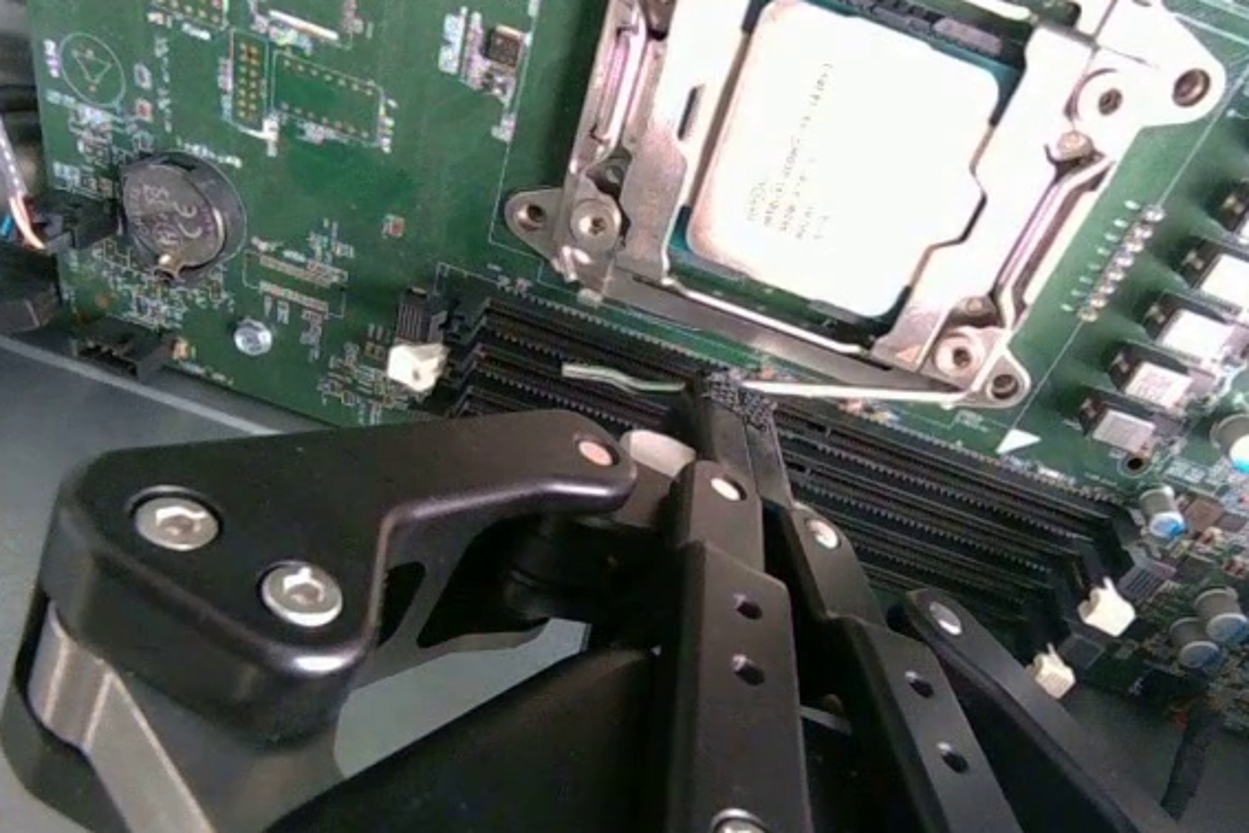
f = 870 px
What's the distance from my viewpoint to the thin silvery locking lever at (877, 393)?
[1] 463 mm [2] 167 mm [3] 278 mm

2

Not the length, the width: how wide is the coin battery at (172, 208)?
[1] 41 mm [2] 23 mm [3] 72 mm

2

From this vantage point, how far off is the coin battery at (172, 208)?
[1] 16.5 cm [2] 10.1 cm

1

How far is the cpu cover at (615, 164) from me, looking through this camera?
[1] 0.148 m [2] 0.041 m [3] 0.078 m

1

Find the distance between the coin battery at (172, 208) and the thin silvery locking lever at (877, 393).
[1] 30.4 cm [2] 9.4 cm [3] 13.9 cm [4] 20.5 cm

3

